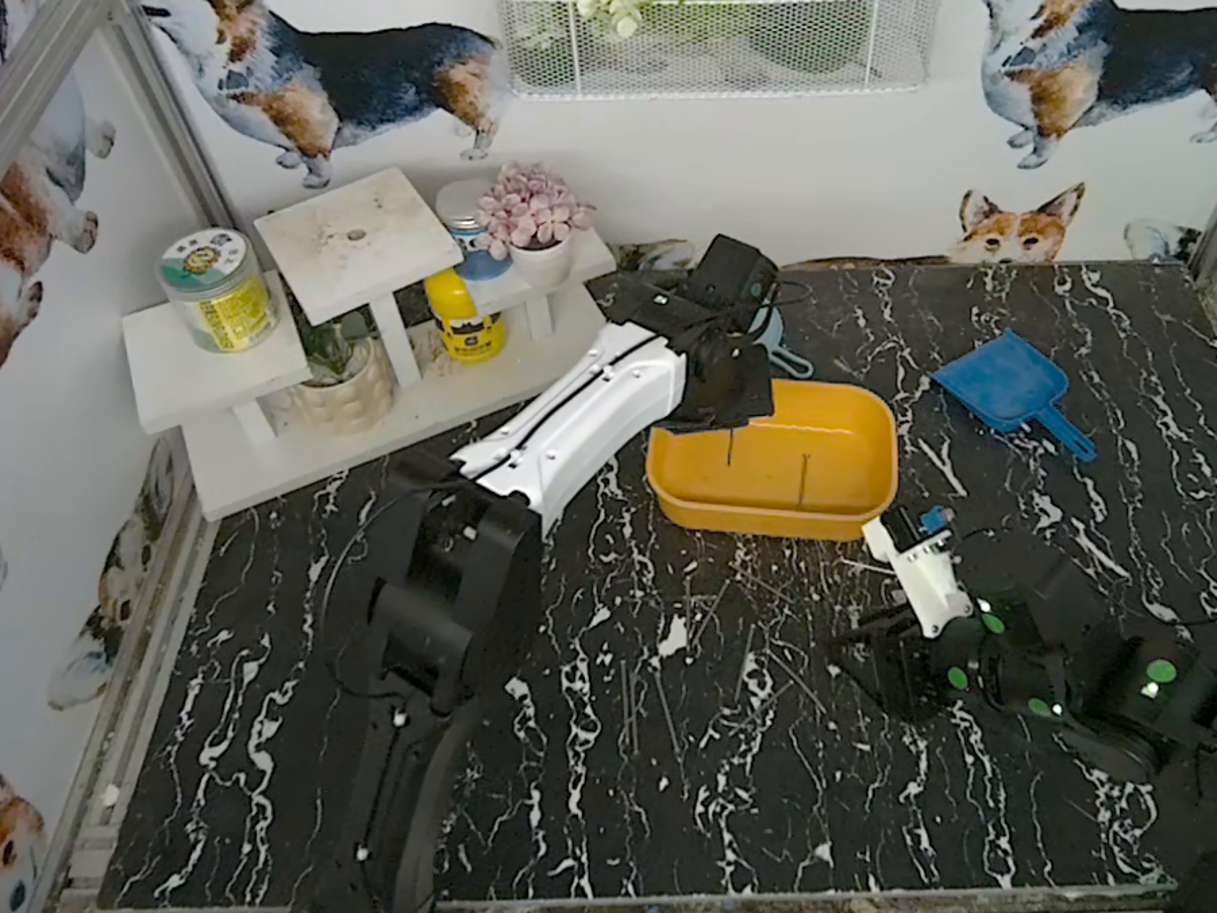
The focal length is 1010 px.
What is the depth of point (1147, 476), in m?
1.051
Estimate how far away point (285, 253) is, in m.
0.951
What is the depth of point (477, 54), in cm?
104.3
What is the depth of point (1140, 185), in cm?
120.1
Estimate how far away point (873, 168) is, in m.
1.186
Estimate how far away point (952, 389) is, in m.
1.118
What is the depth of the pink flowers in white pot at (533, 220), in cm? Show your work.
Endpoints: (504, 261), (562, 179)
Real size ~ 9.4 cm
Size in pixels = sqrt((562 - 504)**2 + (261 - 179)**2) = 100 px
Distance = focal length * real size / size in pixels = 1010 * 9.4 / 100 = 94.9 cm
